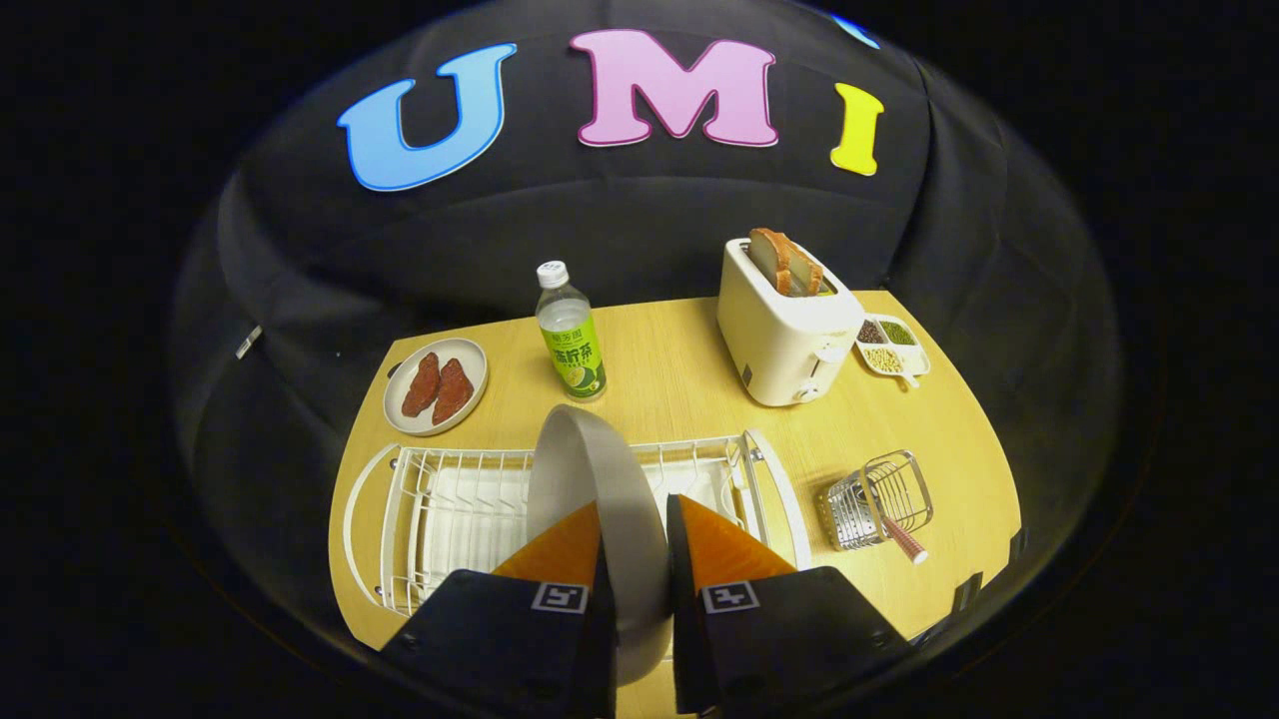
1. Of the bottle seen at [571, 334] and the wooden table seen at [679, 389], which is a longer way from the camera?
wooden table
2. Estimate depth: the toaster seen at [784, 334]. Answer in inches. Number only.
12.4
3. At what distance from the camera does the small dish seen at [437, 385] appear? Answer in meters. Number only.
0.422
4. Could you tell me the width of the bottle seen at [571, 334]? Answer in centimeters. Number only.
5.6
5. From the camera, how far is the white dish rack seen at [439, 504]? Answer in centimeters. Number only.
30.7
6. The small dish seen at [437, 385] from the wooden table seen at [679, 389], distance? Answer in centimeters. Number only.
36.4
